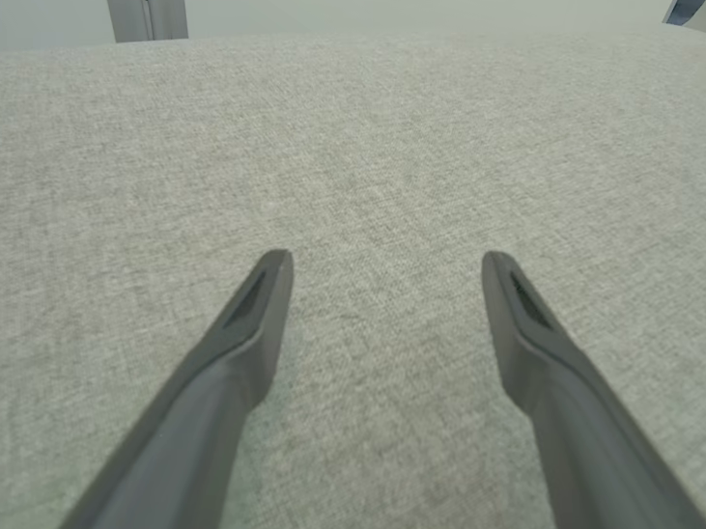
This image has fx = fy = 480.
Check which of the spot at (420, 312) and the spot at (402, 220) is farther from the camera.
spot at (402, 220)
Need depth of the spot at (367, 238) from the camera. Use mm. Just the number.
135
For this image, determine the depth of the spot at (495, 235). Use mm. Just the number.
142
Farther one, the spot at (500, 427) or the spot at (383, 221)?
spot at (383, 221)
Give the 3D distance separating the spot at (367, 238) and the spot at (402, 220). Use mm. Just the number.
14
Depth to the spot at (412, 314), please. Use mm. Just the number.
118
I need the actual distance from the spot at (420, 312) to the spot at (383, 221), not the on-screen one. Use mm. Just the number.
34
